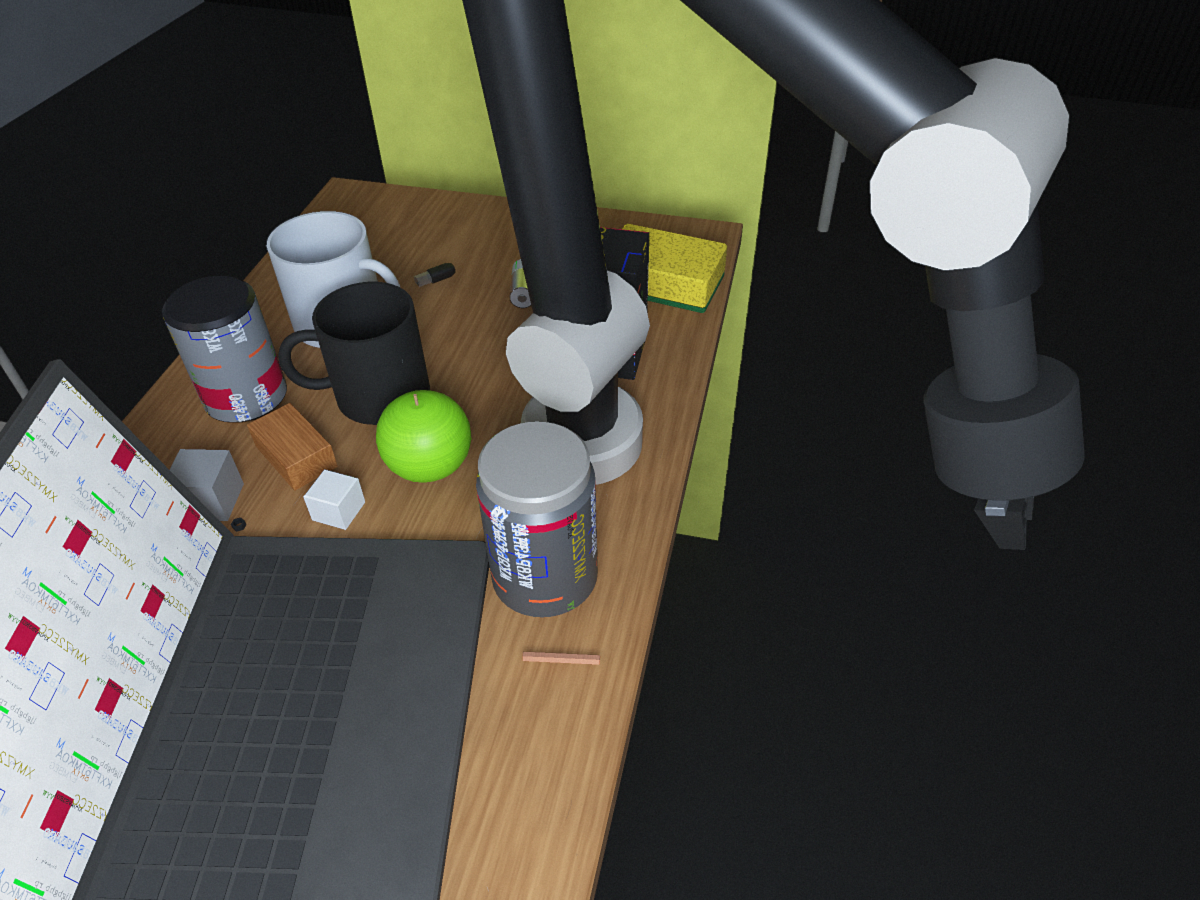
Is it the block at [210, 478] or the surface at [1063, 883] that's closer to the camera?
Answer:
block at [210, 478]
Could you figure out which of the sponge at [683, 269] and the surface at [834, 95] is farther away?
Answer:
sponge at [683, 269]
From where this photo was taken, how far away is the laptop at [214, 684]? Answer in cm.
Answer:
60.7
